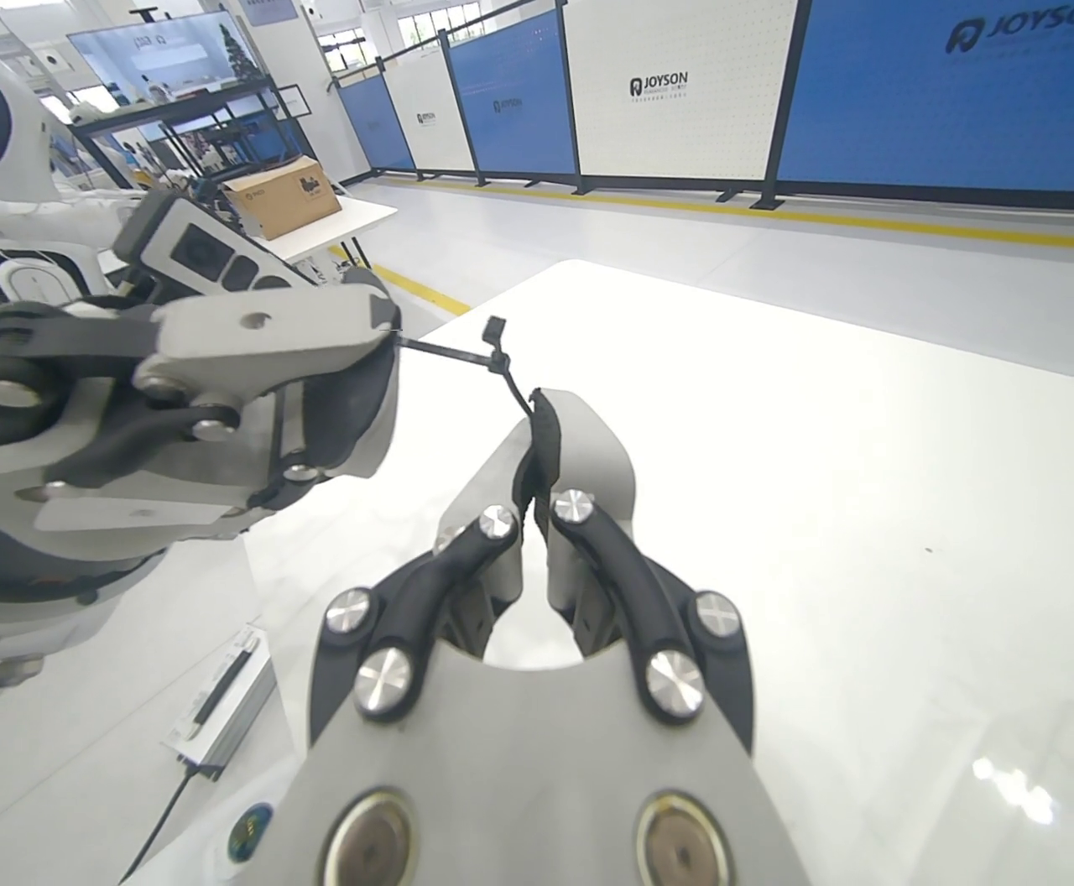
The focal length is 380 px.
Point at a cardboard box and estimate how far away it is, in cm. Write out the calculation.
Position in the image: (278, 201)
Edges: (240, 214), (325, 177)
Size in pixels = √((325 - 240)² + (214 - 177)²) = 93 px
Real size ≈ 34.0 cm
Distance from the camera = focal length · real size / size in pixels = 380 · 34.0 / 93 = 138.9 cm
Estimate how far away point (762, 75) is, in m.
1.810
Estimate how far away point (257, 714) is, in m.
0.838
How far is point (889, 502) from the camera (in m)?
0.261
